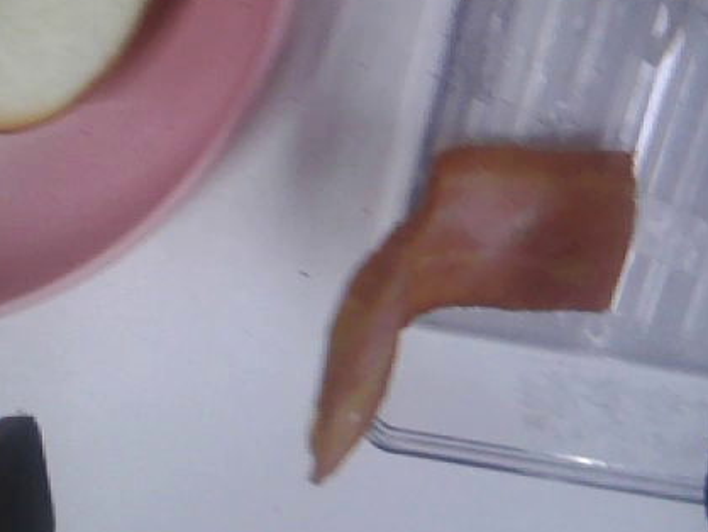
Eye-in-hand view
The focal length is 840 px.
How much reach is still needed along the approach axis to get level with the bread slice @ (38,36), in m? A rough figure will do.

To be level with the bread slice @ (38,36), the gripper must still advance 0.08m.

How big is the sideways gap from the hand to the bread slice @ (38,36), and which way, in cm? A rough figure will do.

The sideways correction needed to align the end effector with the bread slice @ (38,36) is 7cm left.

